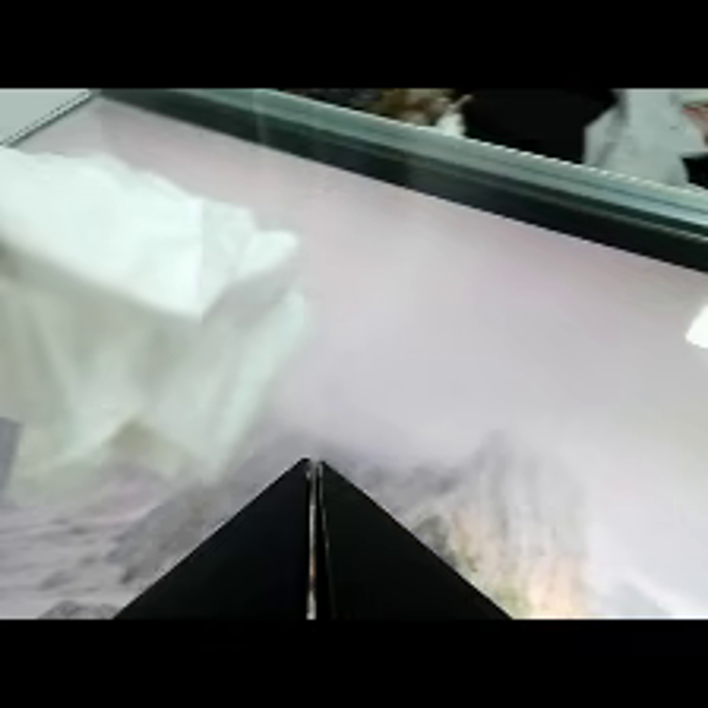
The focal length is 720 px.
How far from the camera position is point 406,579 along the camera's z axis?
0.451 feet
